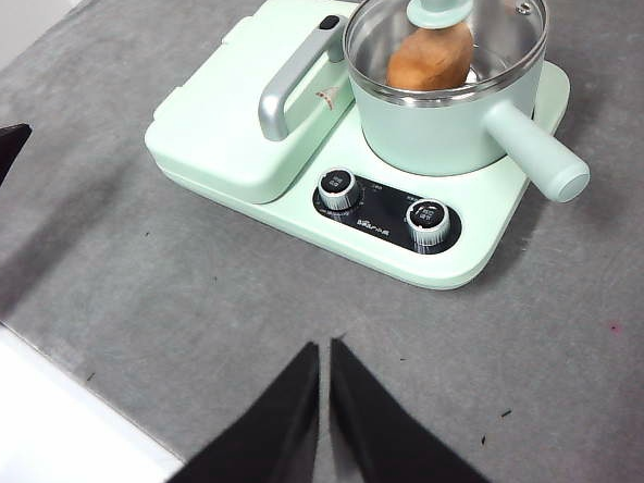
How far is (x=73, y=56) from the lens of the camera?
76.9cm

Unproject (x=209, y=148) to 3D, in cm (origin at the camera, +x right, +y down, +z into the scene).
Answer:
(-10.4, -8.6, 45.3)

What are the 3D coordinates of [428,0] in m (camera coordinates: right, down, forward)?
(0.076, -0.172, 0.352)

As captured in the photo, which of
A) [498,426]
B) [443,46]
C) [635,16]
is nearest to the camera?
[498,426]

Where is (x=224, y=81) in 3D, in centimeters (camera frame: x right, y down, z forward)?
(-9.9, -16.4, 50.0)

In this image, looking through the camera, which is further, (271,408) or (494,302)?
(494,302)

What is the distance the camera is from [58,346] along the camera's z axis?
1.576 feet

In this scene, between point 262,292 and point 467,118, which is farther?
point 262,292

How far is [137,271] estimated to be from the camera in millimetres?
509

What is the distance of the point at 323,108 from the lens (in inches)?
18.02

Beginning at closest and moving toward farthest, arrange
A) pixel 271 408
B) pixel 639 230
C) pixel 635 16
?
pixel 271 408 → pixel 639 230 → pixel 635 16

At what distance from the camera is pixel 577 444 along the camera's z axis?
34.1 cm

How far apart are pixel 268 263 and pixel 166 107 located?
19.2 cm

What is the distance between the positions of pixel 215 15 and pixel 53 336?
0.514 metres

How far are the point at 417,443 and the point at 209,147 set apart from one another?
41.2 centimetres

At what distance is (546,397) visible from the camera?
0.361 meters

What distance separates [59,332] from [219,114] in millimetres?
267

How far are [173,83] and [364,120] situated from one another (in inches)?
14.35

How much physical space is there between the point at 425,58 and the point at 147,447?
1.266 ft

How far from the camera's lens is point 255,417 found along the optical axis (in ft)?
0.280

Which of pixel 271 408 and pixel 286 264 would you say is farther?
pixel 286 264

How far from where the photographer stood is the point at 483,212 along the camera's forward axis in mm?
393

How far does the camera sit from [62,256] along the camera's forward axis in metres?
0.545
